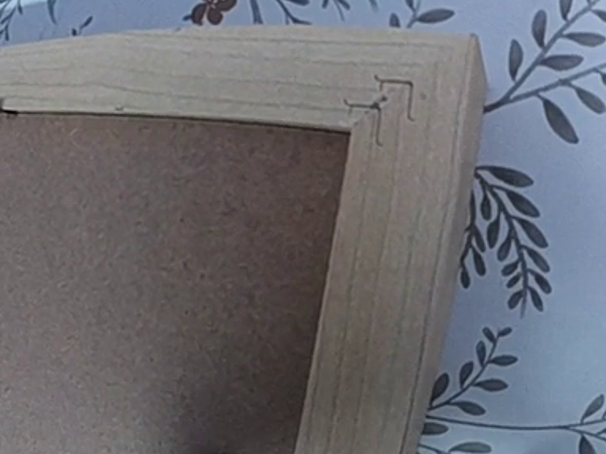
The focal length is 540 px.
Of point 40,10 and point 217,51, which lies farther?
point 40,10

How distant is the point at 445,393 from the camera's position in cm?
10.2

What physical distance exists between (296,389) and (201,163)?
0.156ft

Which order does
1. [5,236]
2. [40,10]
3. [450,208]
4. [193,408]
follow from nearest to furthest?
[450,208] < [193,408] < [5,236] < [40,10]

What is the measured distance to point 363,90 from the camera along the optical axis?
3.53 inches

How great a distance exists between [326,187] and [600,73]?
0.059m

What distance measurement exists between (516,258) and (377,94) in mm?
41

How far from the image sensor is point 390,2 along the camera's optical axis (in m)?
0.110

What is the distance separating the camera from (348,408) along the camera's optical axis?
0.297 feet

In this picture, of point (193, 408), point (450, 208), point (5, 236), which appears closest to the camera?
point (450, 208)

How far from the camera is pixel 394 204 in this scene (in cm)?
8.8

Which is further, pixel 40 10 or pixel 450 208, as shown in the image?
pixel 40 10

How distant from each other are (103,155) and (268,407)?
0.216 ft

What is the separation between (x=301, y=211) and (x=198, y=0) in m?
0.069

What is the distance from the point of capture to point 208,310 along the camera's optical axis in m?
0.105

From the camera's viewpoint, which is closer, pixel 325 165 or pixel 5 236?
pixel 325 165

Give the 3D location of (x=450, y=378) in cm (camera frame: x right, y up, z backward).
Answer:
(3.0, -3.0, -10.2)

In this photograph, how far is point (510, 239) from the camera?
9.9 centimetres

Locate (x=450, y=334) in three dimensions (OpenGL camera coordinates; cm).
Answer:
(2.9, -2.1, -10.3)

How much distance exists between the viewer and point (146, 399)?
11.1 centimetres

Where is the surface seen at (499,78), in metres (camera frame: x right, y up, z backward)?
(0.039, 0.030, -0.101)

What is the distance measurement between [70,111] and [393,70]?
0.075m

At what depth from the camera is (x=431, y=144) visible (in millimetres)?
86
